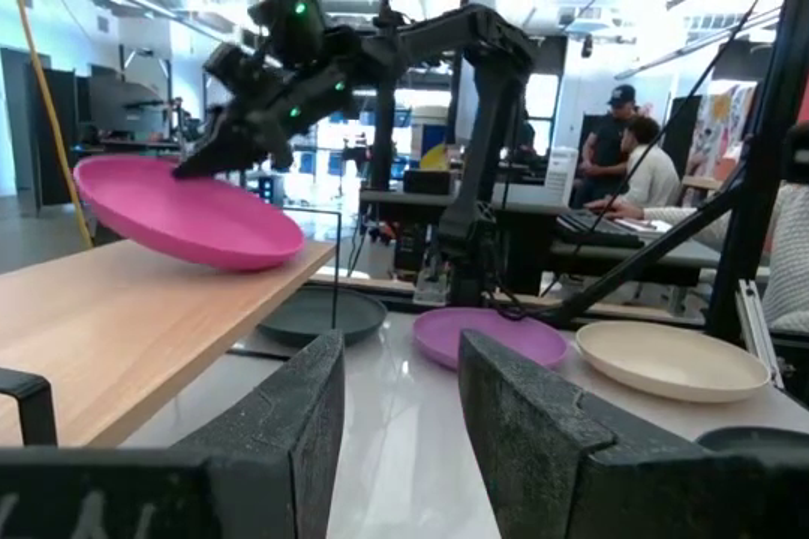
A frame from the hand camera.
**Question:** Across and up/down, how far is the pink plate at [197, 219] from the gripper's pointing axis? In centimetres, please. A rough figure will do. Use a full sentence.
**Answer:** The alignment correction needed for the pink plate at [197, 219] in the end effector's frame is 17 cm to the left and 6 cm down.

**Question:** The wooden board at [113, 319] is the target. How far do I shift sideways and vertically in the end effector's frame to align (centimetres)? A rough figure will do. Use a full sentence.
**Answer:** Aligning the claw with the wooden board at [113, 319] in the tool frame takes 16 cm to the left and 7 cm down.

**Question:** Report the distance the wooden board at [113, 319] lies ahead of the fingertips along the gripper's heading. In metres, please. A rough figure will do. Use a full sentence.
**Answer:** Moving straight along its axis, the tool tip reaches the level of the wooden board at [113, 319] after 0.17 m.

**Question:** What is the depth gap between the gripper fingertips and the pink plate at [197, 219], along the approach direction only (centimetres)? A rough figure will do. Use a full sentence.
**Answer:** The approach depth from the fingertips to the pink plate at [197, 219] is about 37 cm.

